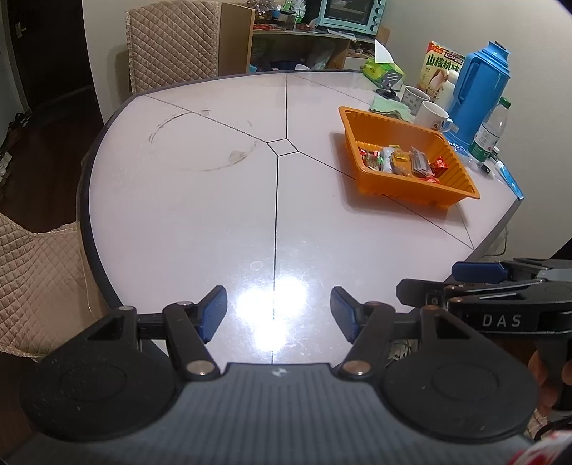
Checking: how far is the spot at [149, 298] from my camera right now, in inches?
Roughly 11.3 in.

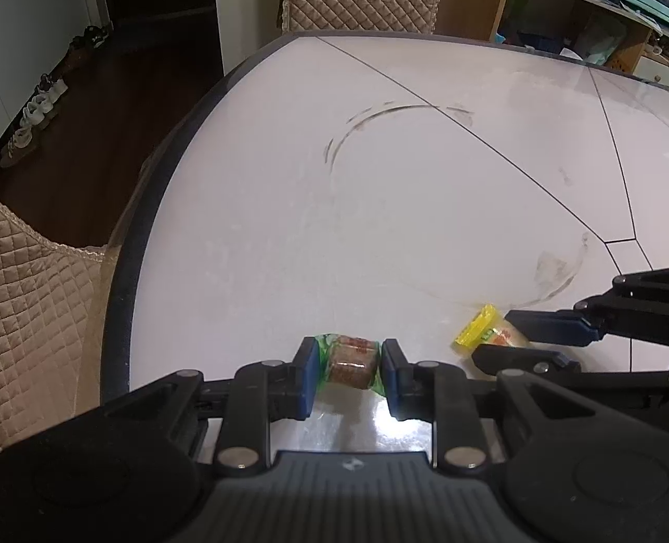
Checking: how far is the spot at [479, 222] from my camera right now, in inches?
Roughly 10.1 in.

